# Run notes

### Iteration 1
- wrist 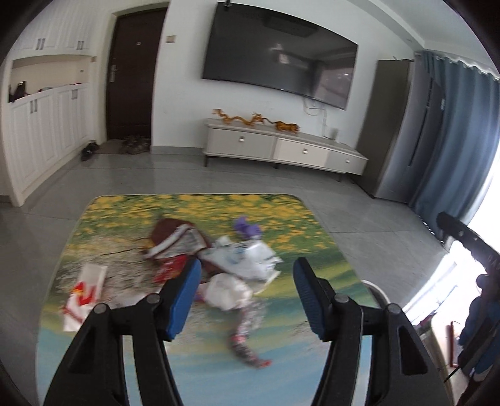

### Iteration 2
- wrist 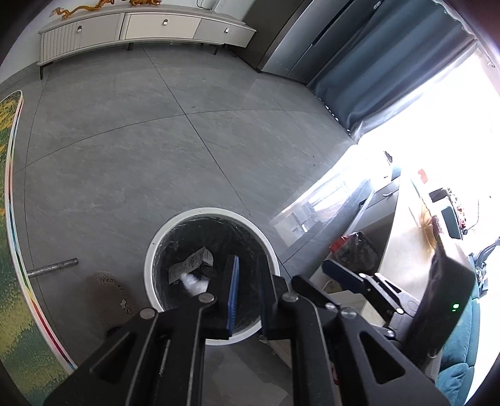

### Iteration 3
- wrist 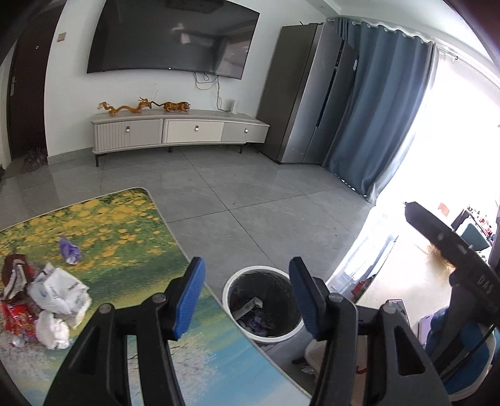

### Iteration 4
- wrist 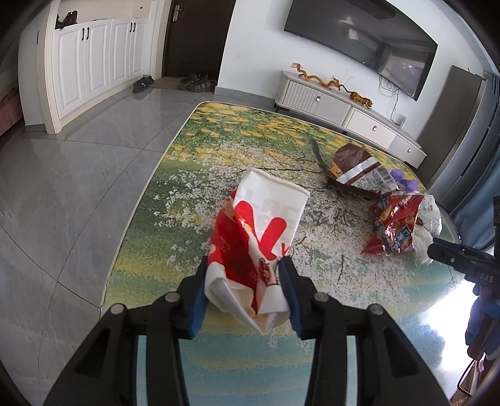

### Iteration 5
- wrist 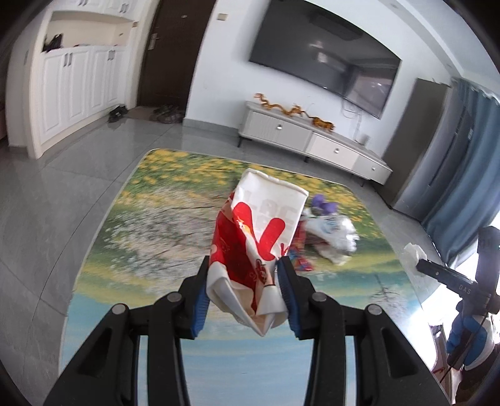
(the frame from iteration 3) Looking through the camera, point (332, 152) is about 92 inches away.
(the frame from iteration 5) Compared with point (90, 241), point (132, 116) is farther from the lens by 46 inches.
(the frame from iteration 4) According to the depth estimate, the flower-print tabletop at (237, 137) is 10 inches from the camera.
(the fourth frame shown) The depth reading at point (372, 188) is 8 inches.
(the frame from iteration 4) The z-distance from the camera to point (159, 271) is 5 inches.
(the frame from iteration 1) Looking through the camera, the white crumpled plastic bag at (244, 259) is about 11 inches away.
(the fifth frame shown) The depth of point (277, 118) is 60 inches.
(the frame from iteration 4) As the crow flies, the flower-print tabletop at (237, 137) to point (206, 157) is 3 inches.
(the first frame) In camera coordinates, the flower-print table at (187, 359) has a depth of 7 inches.
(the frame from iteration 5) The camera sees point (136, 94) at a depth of 79 inches.
